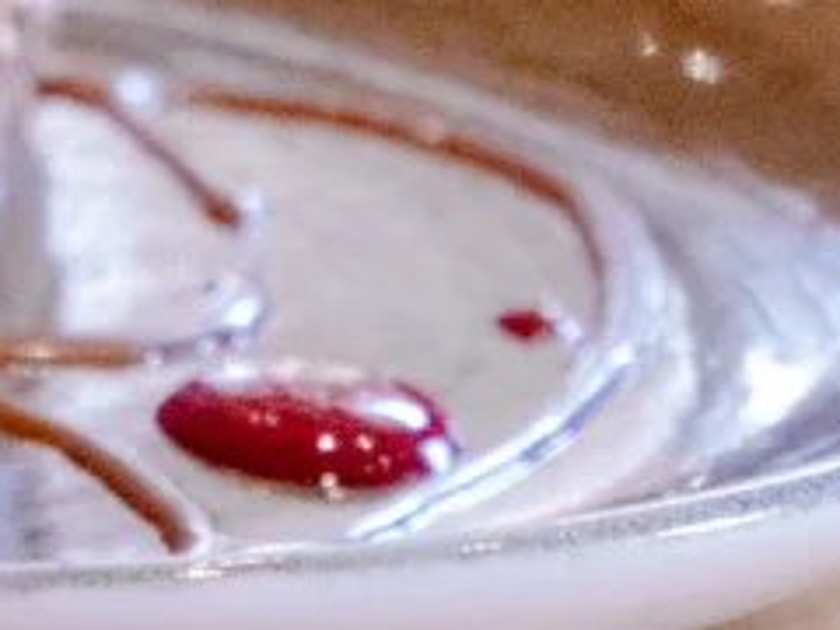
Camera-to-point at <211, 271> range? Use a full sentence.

The camera sees the point at <211, 271> at a depth of 39.9 centimeters.

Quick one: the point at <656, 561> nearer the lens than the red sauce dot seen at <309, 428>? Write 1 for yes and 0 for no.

1

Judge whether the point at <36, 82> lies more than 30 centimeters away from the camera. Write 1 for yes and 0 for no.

1

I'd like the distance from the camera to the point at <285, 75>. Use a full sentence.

The range from the camera to the point at <285, 75> is 43.8 centimeters.

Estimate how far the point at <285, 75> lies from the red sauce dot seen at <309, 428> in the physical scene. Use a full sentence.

Measured point to point, the red sauce dot seen at <309, 428> and the point at <285, 75> are 7.3 centimeters apart.

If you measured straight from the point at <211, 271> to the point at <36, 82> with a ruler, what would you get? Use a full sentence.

Taking depth into account, the point at <211, 271> and the point at <36, 82> are 4.1 centimeters apart.

